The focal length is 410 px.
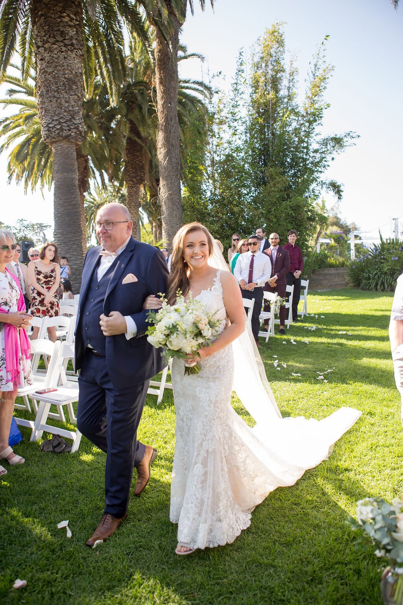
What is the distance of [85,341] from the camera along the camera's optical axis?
3189 millimetres

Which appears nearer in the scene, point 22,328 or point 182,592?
point 182,592

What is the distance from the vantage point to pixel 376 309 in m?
13.8

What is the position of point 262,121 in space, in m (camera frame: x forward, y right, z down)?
(20.16, 2.99, -8.86)

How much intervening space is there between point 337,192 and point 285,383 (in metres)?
17.9

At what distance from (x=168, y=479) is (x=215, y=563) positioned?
1216 millimetres

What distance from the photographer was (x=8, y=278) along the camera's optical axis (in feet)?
13.8

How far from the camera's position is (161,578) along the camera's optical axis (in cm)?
262

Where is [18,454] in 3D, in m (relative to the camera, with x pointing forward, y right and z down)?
(4.43, -1.98, 1.64)

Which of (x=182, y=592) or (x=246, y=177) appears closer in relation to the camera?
(x=182, y=592)

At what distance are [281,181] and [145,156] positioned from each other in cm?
647

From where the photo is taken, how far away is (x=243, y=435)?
11.4 ft

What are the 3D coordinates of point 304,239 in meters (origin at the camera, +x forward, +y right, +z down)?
(20.00, 5.03, -3.06)

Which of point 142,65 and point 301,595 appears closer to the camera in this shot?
point 301,595

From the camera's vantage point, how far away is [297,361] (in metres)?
7.82

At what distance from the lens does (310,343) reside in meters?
9.38

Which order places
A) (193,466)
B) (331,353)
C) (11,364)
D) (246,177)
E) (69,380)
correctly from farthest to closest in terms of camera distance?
1. (246,177)
2. (331,353)
3. (69,380)
4. (11,364)
5. (193,466)

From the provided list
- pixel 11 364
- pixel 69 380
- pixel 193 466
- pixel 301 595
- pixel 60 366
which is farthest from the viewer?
pixel 69 380

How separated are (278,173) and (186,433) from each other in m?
17.8

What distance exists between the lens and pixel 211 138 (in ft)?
56.5

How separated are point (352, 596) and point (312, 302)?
14.8 m

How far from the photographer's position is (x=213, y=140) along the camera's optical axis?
17.3 m

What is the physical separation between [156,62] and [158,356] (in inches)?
413
